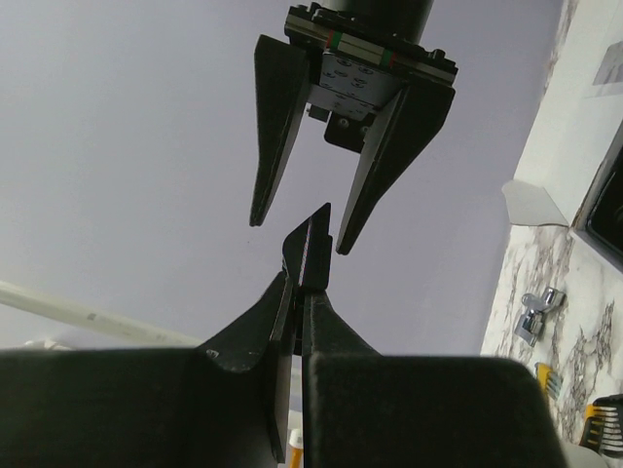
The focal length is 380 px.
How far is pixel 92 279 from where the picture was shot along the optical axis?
2.640ft

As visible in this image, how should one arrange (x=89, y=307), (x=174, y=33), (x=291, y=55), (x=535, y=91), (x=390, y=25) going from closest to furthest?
1. (x=291, y=55)
2. (x=390, y=25)
3. (x=89, y=307)
4. (x=535, y=91)
5. (x=174, y=33)

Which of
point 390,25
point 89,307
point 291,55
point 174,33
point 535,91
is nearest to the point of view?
point 291,55

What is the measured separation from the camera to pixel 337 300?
76.9cm

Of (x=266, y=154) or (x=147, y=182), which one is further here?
(x=147, y=182)

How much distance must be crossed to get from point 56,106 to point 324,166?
592mm

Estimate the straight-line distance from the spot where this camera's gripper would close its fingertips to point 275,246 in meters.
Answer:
0.62

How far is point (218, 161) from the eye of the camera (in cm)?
77.5

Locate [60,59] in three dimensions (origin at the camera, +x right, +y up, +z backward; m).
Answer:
(-0.544, 0.383, -0.810)

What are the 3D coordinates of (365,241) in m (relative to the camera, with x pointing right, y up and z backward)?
(0.102, -0.005, -0.761)

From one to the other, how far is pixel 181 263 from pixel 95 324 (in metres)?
0.39

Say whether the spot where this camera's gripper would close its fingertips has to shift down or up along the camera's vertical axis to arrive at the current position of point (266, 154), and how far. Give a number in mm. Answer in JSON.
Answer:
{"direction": "up", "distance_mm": 55}

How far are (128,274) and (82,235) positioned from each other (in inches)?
5.29

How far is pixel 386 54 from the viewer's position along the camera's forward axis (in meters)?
0.16

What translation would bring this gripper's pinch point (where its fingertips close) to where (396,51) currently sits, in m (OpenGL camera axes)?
(0.042, 0.099, -0.014)

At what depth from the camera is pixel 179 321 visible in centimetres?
78.5

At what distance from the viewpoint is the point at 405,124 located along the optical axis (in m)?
0.17

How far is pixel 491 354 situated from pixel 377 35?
649 millimetres

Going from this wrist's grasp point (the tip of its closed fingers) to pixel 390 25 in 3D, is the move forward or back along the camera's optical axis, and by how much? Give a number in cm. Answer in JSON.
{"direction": "forward", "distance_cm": 3.2}

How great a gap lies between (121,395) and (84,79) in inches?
38.33

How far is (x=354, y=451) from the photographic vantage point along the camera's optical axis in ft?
0.09

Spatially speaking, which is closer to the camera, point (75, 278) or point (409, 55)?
point (409, 55)

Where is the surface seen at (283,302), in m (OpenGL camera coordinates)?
(-0.009, -0.018, -0.110)

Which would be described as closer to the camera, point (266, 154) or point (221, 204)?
point (266, 154)

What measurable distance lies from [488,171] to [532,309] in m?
0.32

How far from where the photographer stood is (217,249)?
0.78 metres

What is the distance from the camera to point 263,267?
0.77 metres
